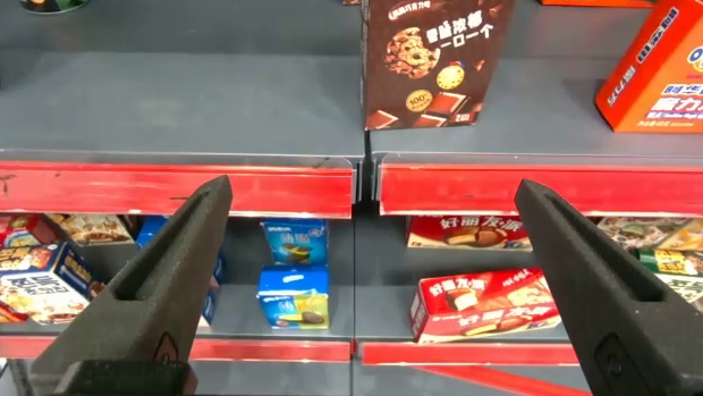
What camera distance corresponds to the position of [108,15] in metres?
0.420

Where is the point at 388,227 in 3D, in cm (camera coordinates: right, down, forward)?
(7.7, 6.2, 78.0)

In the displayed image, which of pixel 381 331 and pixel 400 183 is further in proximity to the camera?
pixel 381 331

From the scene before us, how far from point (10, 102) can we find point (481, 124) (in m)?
0.412

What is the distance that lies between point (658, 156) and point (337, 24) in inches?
13.17

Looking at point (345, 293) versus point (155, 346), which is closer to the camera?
point (155, 346)

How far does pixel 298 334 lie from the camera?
2.098 ft

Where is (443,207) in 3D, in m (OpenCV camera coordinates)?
(0.078, 0.008, 0.316)

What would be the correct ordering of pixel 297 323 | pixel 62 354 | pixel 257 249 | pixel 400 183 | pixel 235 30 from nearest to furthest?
1. pixel 62 354
2. pixel 400 183
3. pixel 235 30
4. pixel 297 323
5. pixel 257 249

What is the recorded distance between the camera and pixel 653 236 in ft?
2.166

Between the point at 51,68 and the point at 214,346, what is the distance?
473mm

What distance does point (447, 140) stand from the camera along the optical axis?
31.7 cm

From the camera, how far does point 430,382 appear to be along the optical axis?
2.208 feet

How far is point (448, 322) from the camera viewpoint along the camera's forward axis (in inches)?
23.10

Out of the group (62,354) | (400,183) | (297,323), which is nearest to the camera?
(62,354)

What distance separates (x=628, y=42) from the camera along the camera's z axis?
42.3 centimetres

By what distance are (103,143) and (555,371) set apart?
2.608 ft

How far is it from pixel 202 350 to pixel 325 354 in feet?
0.699

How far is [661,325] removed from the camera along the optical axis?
2.79 inches

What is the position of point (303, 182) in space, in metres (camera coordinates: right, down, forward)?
(-0.039, -0.013, 0.296)

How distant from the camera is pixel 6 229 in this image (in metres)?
0.608

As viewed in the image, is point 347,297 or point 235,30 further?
point 347,297

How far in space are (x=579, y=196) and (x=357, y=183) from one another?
0.614ft
